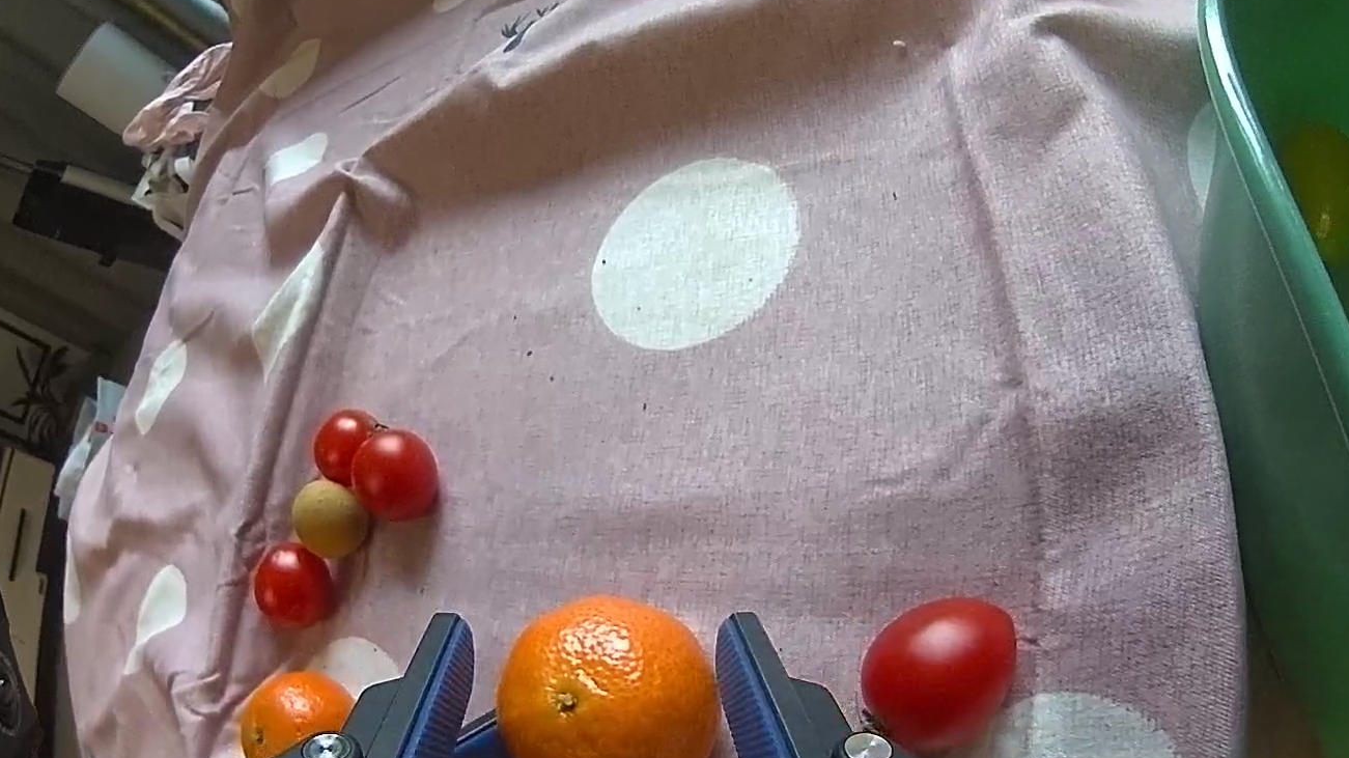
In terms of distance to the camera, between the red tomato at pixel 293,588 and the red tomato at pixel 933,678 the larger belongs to the red tomato at pixel 293,588.
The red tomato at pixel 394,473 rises 25mm from the table.
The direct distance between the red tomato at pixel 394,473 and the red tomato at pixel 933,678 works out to 157mm.
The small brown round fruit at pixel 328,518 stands 28mm high.
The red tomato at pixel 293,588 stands 29mm high.
